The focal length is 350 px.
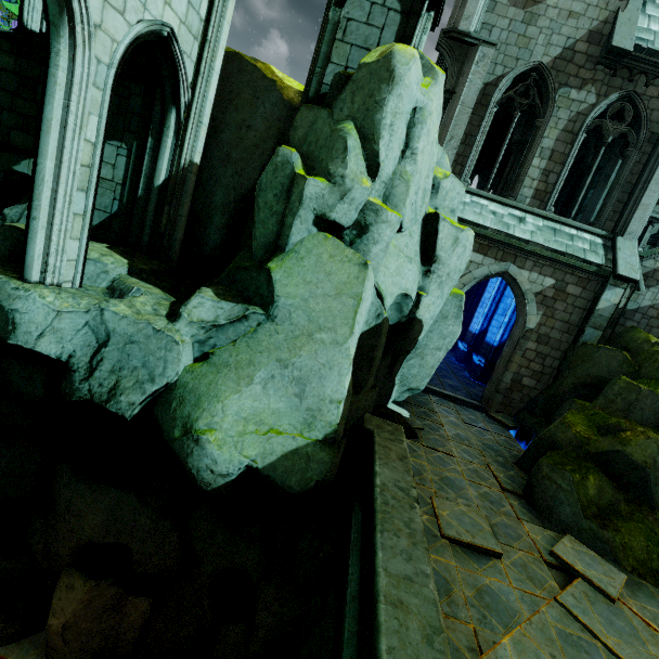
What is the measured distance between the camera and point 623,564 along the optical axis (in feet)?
21.1

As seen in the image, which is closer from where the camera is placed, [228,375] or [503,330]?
[228,375]

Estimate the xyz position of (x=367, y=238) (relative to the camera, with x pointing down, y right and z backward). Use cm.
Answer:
(-169, 72, -648)

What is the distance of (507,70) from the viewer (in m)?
11.8

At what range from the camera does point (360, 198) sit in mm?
6355

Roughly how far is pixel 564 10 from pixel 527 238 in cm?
739

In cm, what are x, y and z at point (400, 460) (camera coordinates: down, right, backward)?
(244, 133, -641)

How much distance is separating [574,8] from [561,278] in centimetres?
868

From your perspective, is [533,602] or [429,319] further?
[429,319]

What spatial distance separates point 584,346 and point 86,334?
1446 centimetres

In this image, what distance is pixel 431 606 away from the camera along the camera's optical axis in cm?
368

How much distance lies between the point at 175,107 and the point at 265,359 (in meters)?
6.35

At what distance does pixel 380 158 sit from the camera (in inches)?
250

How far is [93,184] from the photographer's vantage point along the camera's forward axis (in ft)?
20.5

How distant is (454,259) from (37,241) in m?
8.55

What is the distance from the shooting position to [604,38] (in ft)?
37.2

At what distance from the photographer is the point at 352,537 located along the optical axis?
5.53 metres

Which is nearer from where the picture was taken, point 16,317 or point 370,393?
point 16,317

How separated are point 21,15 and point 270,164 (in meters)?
7.52

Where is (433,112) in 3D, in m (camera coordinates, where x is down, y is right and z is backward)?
(-4.53, 2.17, -7.27)

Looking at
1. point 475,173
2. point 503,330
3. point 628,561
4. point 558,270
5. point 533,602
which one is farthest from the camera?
point 475,173

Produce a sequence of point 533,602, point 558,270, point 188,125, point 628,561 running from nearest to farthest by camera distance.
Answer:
point 533,602 < point 628,561 < point 188,125 < point 558,270

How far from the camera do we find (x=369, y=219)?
644cm
